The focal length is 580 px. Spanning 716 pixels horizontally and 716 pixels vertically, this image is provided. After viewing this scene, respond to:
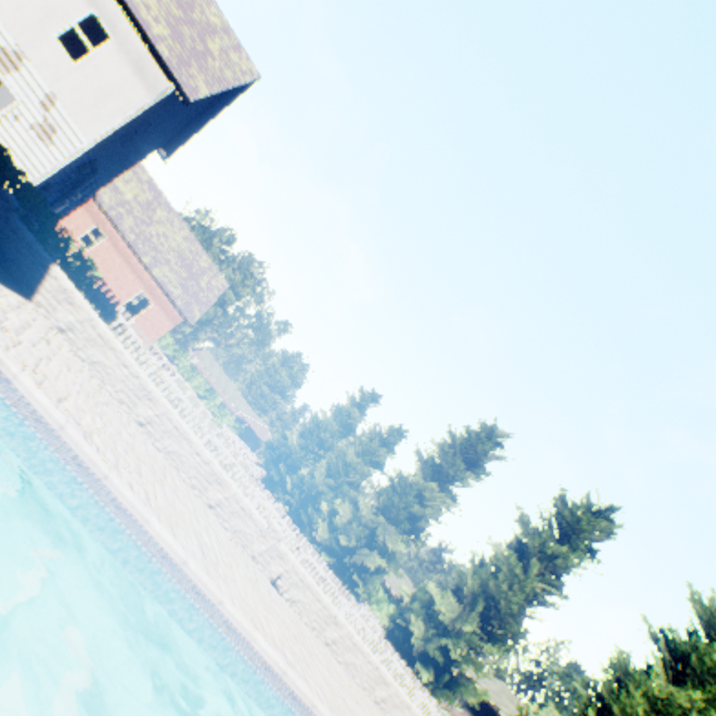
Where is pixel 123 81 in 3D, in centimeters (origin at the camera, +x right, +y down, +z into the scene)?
(-761, -880, 1869)

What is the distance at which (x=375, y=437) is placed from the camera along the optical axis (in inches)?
1610

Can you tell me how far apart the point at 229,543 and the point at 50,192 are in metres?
15.7

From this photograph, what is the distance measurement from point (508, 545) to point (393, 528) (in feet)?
24.1

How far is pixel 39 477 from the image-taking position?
6.93 meters

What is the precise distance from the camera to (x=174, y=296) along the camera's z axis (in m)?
39.2

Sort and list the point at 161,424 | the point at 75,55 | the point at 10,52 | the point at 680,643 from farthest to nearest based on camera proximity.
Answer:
the point at 75,55 > the point at 680,643 > the point at 10,52 > the point at 161,424

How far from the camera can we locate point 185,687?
26.4ft

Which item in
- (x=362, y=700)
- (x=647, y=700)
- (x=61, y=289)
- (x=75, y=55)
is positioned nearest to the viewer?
(x=61, y=289)

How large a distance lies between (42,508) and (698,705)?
68.6 ft

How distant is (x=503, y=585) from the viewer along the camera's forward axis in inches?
922

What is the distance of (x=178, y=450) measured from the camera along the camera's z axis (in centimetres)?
1244

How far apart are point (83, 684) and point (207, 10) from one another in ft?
78.8

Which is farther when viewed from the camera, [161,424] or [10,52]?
[10,52]

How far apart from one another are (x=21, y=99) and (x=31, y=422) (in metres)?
15.3

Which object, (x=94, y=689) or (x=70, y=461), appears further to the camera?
(x=94, y=689)

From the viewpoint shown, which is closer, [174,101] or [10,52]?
[10,52]

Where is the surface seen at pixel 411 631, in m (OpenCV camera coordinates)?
(2.21, 11.75, 24.58)

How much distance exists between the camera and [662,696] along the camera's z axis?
18.9 m

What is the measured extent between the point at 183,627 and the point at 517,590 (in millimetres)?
18752

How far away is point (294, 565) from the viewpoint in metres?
13.9

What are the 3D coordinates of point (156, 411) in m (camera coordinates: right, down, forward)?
(-4.39, 1.19, 12.15)

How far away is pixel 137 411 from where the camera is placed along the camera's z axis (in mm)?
12004
